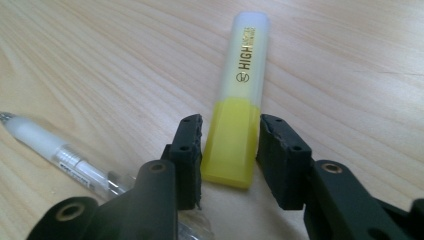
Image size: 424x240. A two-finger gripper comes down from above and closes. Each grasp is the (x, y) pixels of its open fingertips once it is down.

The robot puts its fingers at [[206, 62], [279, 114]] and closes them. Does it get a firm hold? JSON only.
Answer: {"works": true}

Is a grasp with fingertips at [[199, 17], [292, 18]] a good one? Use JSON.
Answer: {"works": false, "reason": "slips"}

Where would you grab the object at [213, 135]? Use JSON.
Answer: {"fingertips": [[203, 83], [281, 92]]}

